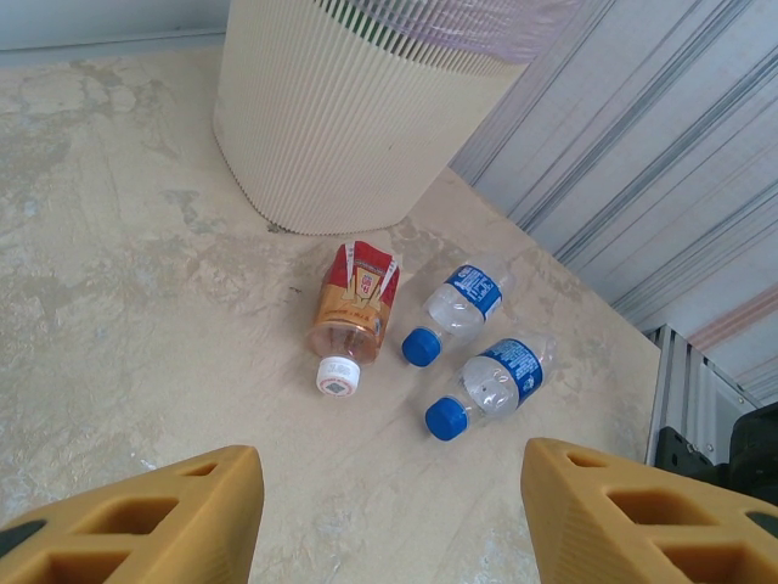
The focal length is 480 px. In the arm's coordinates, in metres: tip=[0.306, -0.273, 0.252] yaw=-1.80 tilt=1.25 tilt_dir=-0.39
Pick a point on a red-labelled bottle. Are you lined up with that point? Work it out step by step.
Red-labelled bottle: at (355, 303)
Going straight down, the gripper lands: below the picture
Offset right in the picture: about 0.057 m
Offset up in the picture: about 0.202 m
Picture right, in the arm's axes = (cos(yaw), sin(yaw)) = (cos(-1.80), sin(-1.80)) = (-0.227, -0.974)
Picture up, in the arm's axes = (-sin(yaw), cos(yaw)) = (0.974, -0.227)
Move = offset right * picture right + offset up * picture up = 0.057 * (-0.227, -0.974) + 0.202 * (0.974, -0.227) = (0.184, -0.101) m
Target = tip + move = (0.306, -0.273) + (0.184, -0.101) = (0.490, -0.374) m
Distance to move = sqrt(0.184^2 + (-0.101)^2) = 0.210 m
Lined up (within 0.02 m)? 0.210 >= 0.02, so no
